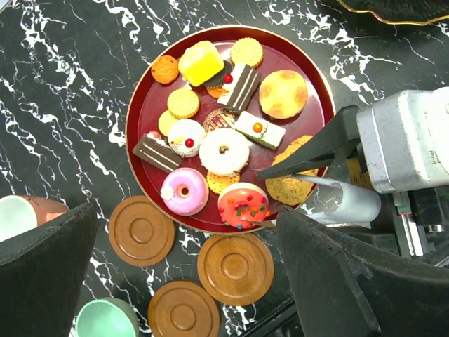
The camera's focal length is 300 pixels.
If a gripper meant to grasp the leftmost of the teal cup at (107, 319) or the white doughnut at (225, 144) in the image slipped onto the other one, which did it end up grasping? the white doughnut
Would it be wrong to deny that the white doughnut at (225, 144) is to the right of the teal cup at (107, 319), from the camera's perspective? yes
